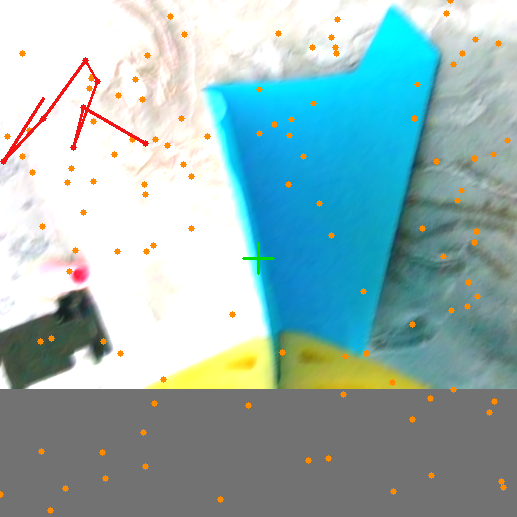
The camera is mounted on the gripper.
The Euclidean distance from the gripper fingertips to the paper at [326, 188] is 3.5 cm.
